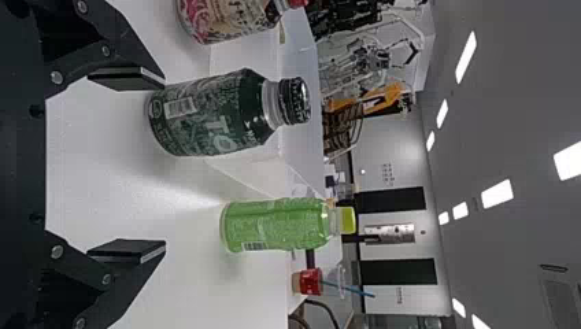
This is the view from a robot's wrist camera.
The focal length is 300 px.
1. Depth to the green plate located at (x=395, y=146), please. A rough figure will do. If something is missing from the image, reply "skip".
skip
